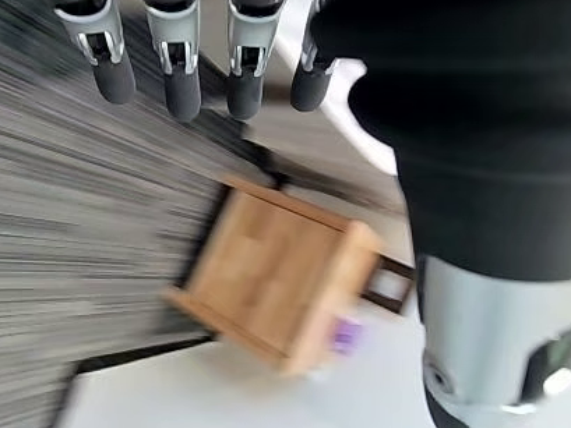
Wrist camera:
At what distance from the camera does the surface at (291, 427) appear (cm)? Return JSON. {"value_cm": 109.9}
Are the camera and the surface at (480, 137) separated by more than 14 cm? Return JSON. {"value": false}
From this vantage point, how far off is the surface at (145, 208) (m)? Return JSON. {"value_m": 0.915}
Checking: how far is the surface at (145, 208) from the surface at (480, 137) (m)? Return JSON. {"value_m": 0.893}
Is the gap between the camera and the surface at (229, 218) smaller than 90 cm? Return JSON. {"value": false}
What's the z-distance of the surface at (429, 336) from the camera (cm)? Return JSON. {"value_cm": 13.6}
